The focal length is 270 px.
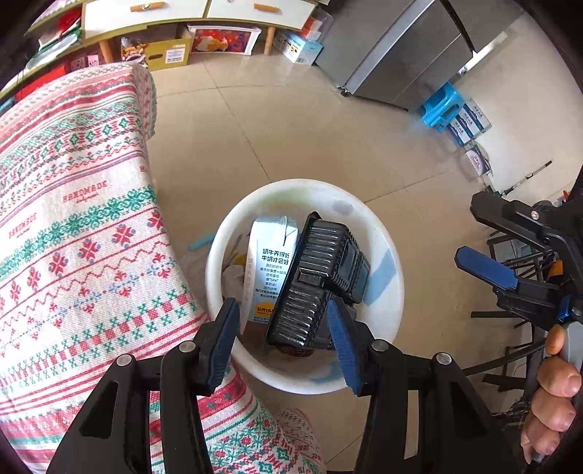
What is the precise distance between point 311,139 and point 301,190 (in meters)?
0.60

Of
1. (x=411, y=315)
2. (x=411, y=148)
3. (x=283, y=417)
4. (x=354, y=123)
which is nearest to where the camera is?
(x=283, y=417)

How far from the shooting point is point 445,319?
0.71 metres

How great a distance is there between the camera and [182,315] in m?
0.13

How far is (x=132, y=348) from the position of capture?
10.5 cm

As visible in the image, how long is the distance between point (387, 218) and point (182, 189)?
0.66m

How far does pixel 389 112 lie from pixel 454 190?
67.6 centimetres

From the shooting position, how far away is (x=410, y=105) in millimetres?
1212

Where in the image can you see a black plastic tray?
[320, 284]

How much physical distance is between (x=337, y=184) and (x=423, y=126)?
1.42 m

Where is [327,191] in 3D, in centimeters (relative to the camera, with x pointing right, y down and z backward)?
(4.1, -5.2, -21.0)

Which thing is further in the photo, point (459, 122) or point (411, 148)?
point (459, 122)

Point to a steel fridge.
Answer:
(400, 55)

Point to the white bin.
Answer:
(218, 255)

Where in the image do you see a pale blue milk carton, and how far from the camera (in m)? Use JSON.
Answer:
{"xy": [271, 270], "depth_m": 0.161}

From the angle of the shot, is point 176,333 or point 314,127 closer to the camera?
point 176,333

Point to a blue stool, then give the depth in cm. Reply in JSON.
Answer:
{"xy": [439, 108], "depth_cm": 125.3}

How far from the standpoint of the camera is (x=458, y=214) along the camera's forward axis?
107.3 cm

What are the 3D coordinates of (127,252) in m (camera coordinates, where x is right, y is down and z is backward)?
(-0.105, 0.005, -0.123)

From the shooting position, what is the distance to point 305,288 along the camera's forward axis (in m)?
0.16

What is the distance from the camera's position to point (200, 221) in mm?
477

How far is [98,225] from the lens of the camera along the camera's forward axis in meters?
0.12
